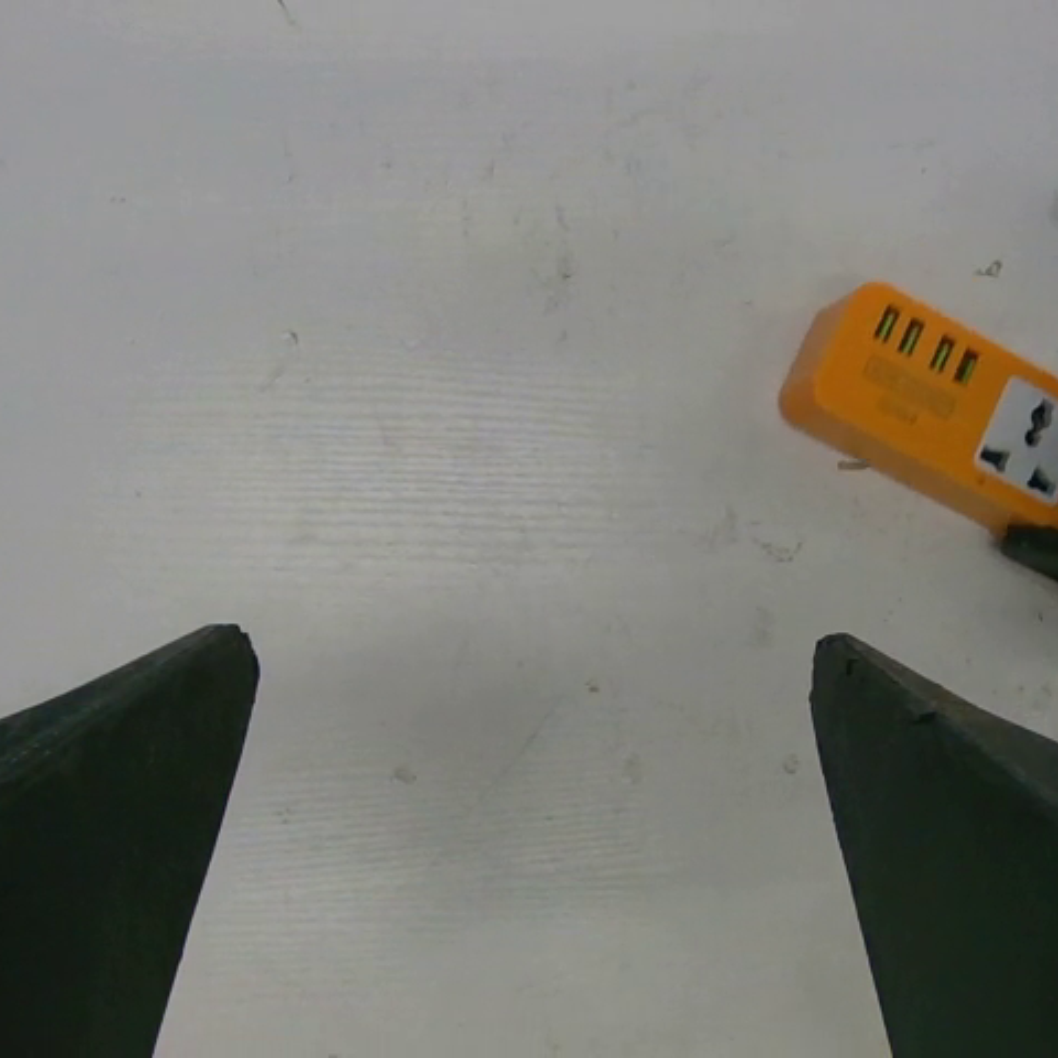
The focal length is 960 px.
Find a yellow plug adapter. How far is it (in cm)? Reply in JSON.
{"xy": [907, 391], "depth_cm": 31.9}
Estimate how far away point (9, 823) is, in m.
0.09
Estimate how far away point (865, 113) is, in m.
0.35
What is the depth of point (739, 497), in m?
0.34
